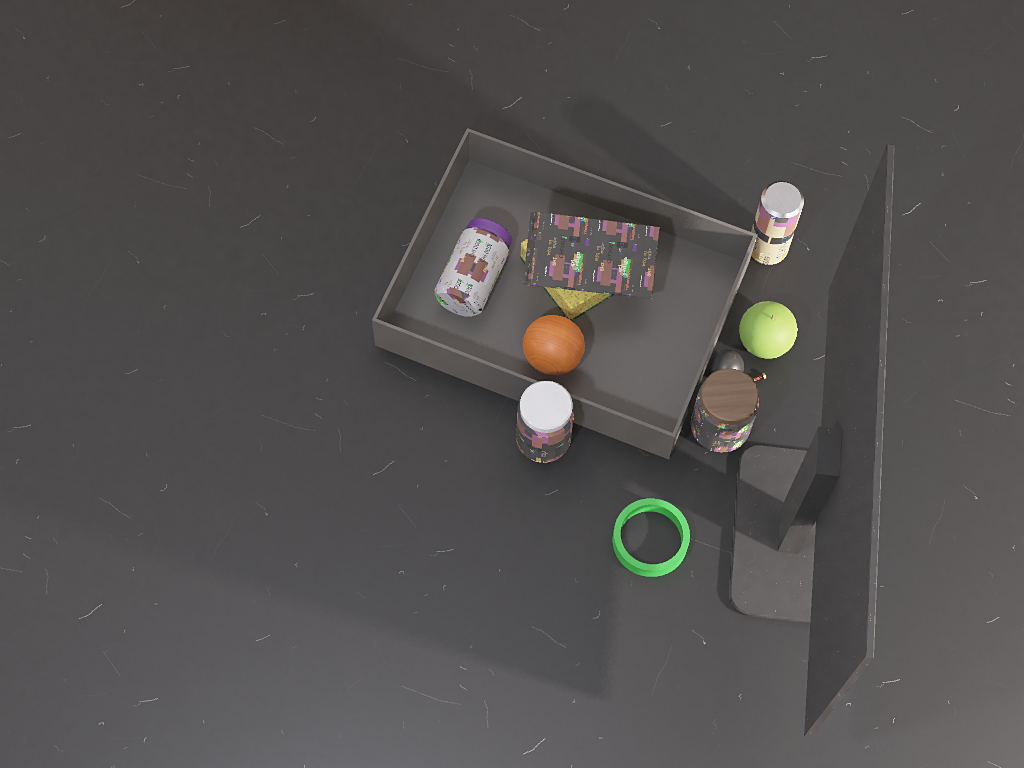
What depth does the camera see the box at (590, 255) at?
2.21 meters
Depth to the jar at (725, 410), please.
2.13 meters
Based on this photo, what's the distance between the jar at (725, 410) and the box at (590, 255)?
0.26 meters
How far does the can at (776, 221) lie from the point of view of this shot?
2.21 meters
